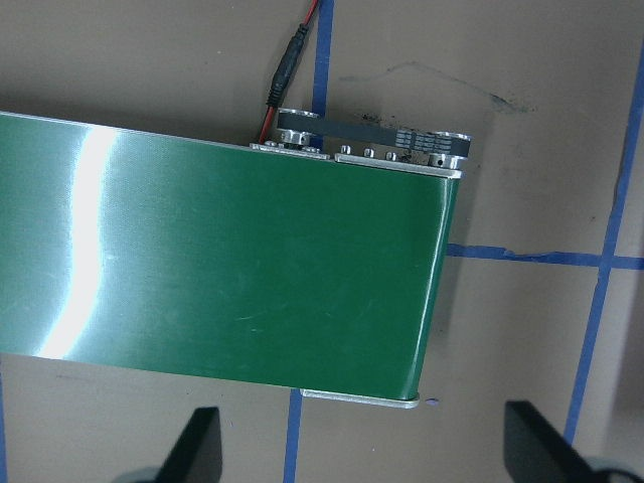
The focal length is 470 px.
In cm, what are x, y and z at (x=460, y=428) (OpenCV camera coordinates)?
(11.4, 16.4, 40.0)

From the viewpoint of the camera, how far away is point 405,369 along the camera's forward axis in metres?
0.310

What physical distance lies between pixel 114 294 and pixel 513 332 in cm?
30.5

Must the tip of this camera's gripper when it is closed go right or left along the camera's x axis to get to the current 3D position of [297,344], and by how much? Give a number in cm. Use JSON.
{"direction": "left", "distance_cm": 3.1}

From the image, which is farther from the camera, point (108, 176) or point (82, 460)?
point (82, 460)

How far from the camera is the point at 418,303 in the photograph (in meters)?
0.303

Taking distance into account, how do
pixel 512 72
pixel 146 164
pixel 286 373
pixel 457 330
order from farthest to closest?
pixel 457 330 → pixel 512 72 → pixel 286 373 → pixel 146 164

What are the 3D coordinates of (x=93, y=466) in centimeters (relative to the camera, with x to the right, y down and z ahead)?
(-20.1, 19.5, 39.5)

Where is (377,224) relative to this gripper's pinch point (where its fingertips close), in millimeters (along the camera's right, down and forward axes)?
(20, -69, 131)

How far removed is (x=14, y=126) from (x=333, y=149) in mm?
202

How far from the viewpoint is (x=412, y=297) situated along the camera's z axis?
302mm

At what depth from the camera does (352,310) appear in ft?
0.990

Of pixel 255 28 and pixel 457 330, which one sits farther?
pixel 457 330

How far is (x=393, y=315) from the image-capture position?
304 mm

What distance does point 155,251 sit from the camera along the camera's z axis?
0.290m

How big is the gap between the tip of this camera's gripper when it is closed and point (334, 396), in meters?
0.159

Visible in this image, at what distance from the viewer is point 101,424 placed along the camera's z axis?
1.270ft

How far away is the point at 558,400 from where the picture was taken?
0.398 meters

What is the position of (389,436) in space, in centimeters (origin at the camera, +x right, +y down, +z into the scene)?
(5.3, 17.0, 40.0)

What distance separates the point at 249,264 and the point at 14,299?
150 millimetres

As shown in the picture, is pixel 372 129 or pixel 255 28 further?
pixel 255 28

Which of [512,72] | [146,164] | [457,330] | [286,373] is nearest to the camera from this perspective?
[146,164]

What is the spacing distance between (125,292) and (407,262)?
0.590ft

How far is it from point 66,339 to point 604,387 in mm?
422

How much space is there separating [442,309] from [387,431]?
11.7 centimetres

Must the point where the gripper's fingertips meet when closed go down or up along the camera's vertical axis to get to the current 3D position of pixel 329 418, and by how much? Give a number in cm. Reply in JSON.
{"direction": "down", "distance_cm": 9.2}

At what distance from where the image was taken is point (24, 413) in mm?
383
